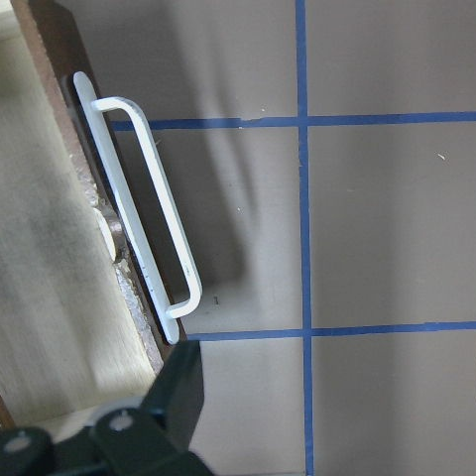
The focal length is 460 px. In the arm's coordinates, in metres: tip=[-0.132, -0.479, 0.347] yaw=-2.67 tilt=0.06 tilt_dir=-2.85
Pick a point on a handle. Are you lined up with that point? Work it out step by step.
Handle: at (93, 106)
Where the gripper would land: (305, 203)
Offset right in the image ~ -0.149 m
Offset up in the image ~ 0.092 m
Image right, in the arm's axes = (cos(yaw), sin(yaw)) = (cos(-2.67), sin(-2.67)) = (-0.891, -0.454)
Image up, in the arm's axes = (-sin(yaw), cos(yaw)) = (0.454, -0.891)
Move = offset right * image right + offset up * image up = -0.149 * (-0.891, -0.454) + 0.092 * (0.454, -0.891) = (0.175, -0.014) m
Target = tip + move = (-0.132, -0.479) + (0.175, -0.014) = (0.043, -0.493) m
Length of the move = sqrt(0.175**2 + (-0.014)**2) = 0.176 m
Lined up (within 0.02 m)? 0.176 >= 0.02, so no
